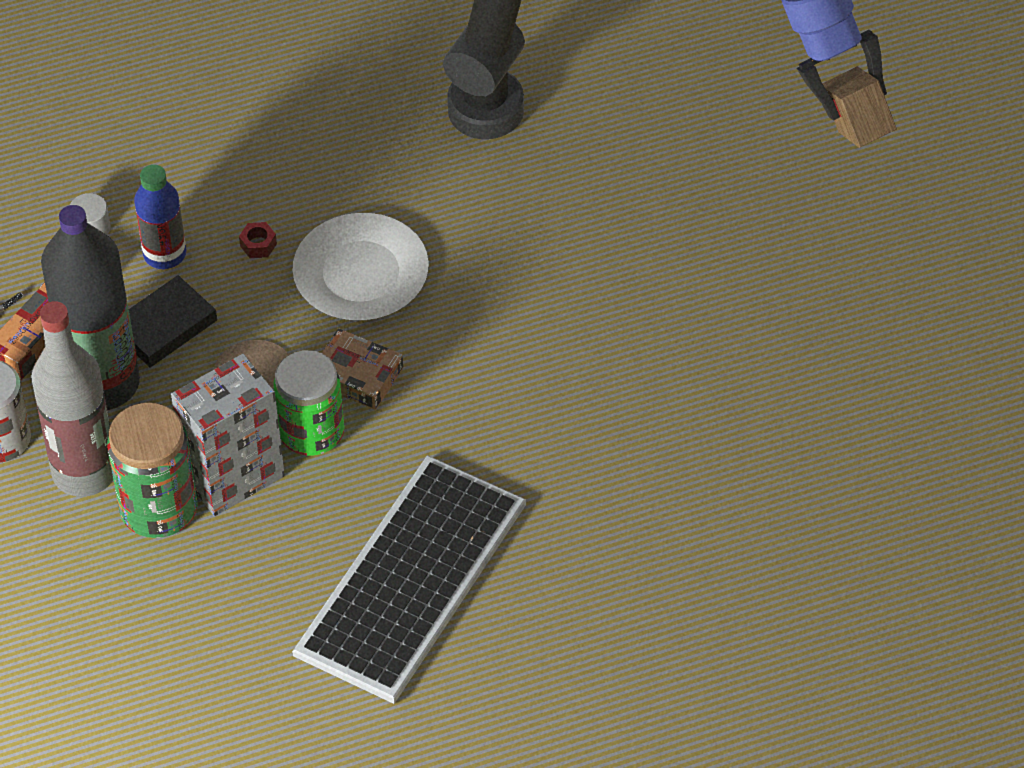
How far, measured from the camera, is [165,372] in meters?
4.39

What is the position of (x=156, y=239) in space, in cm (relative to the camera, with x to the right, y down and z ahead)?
(-42.2, -17.1, 443.3)

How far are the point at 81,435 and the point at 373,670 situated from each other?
1.394ft

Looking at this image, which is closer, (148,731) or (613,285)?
(148,731)

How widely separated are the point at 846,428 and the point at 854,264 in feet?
0.79

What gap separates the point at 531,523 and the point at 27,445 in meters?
0.59

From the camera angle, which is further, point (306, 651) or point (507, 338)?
point (507, 338)

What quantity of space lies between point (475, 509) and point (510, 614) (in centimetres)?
13.8

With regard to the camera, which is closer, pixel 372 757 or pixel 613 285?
pixel 372 757

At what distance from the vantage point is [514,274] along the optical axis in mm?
4466

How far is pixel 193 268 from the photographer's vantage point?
448.0 centimetres

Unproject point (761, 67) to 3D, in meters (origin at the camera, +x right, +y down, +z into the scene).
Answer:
(0.310, -0.394, 4.650)

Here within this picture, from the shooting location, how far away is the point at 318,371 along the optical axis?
13.933ft

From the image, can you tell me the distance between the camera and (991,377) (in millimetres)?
4364

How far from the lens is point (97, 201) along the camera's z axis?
176.86 inches

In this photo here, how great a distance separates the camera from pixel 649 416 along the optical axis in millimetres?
4340

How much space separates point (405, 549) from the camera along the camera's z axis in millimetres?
4218
